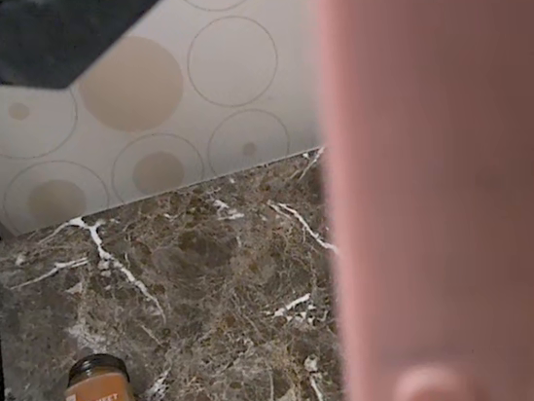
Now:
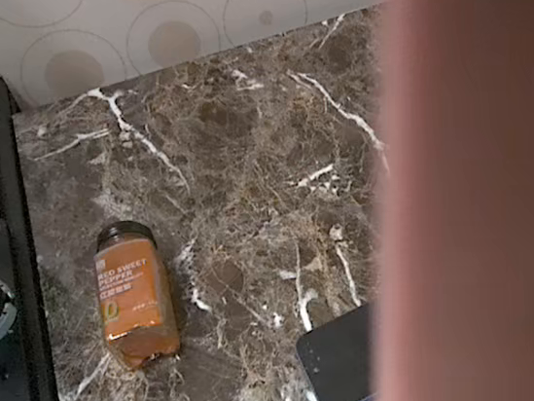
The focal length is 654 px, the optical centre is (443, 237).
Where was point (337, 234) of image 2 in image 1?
[311, 364]
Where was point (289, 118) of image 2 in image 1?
[268, 247]
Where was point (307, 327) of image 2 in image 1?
out of view
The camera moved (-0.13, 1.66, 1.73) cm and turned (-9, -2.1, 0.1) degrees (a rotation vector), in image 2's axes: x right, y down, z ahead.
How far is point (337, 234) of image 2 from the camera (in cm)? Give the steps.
In image 1: (311, 364)
Lens distortion: small, but non-square pixels can throw off triangulation
Estimated depth: about 56.4 cm
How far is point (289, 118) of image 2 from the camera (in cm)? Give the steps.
In image 1: (268, 247)
Lens distortion: small, but non-square pixels can throw off triangulation
Estimated depth: about 65.7 cm
